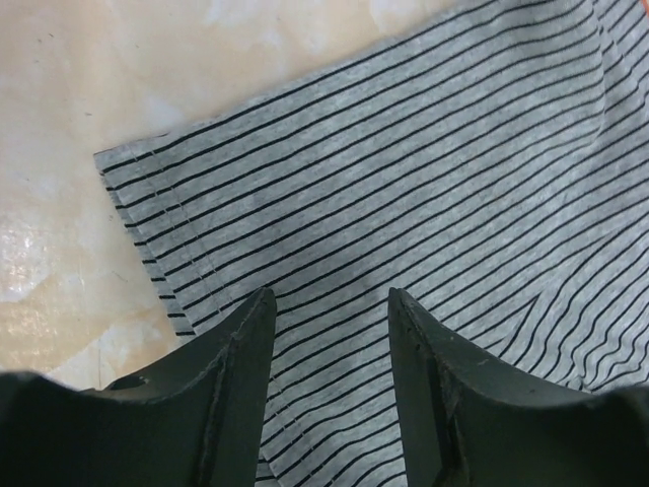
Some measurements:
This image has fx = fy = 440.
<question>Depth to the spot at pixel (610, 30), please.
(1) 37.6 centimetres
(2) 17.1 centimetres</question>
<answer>2</answer>
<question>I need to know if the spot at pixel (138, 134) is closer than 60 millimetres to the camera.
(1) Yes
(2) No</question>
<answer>2</answer>
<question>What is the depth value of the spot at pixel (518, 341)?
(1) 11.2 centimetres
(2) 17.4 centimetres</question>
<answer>2</answer>
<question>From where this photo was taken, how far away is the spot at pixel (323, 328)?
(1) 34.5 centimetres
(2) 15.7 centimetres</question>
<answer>2</answer>
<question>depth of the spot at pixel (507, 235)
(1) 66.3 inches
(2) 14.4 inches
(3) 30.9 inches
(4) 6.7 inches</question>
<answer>4</answer>
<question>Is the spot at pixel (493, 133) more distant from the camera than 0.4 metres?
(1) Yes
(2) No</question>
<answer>2</answer>
